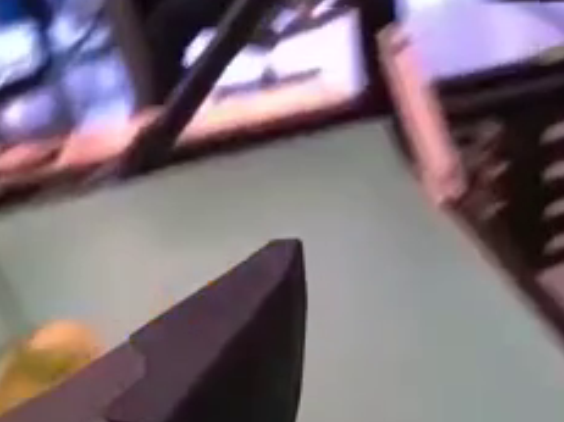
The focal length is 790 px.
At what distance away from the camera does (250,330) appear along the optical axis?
0.082 metres

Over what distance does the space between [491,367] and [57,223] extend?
358mm

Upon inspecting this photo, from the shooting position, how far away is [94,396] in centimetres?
6.8

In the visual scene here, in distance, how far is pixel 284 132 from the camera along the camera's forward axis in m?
0.711

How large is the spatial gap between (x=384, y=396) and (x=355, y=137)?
0.303 meters

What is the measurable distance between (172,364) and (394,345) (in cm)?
40.3

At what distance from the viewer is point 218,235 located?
591mm

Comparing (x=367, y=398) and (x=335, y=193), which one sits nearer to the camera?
(x=367, y=398)

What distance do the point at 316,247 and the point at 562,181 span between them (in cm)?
31.0

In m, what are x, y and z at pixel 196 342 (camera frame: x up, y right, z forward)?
(-0.012, -0.008, 0.077)

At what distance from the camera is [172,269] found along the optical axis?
0.564 metres

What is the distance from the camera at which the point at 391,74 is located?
636 mm

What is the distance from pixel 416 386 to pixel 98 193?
0.336 meters

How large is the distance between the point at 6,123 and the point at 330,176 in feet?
0.906

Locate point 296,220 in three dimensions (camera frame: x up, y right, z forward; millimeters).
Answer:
(-6, 13, 593)

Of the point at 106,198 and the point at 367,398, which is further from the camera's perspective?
the point at 106,198

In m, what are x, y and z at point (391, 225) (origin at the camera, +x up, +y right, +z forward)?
(-0.010, 0.081, 0.569)

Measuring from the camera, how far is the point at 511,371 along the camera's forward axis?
0.427 meters

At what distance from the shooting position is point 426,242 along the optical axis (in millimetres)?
545

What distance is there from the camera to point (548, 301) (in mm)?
468
